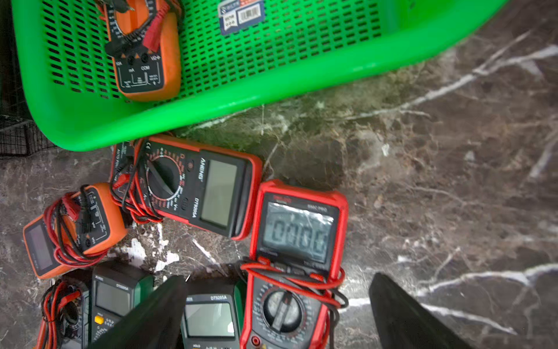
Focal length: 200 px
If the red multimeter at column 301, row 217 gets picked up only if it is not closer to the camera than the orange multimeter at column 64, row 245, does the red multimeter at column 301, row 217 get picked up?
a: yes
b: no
b: no
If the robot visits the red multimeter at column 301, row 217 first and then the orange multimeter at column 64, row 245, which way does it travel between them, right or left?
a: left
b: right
a: left
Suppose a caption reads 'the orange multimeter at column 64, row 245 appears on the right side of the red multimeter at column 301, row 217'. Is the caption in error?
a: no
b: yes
b: yes
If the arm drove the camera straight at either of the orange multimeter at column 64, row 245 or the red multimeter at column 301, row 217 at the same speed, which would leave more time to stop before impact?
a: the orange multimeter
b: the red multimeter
a: the orange multimeter
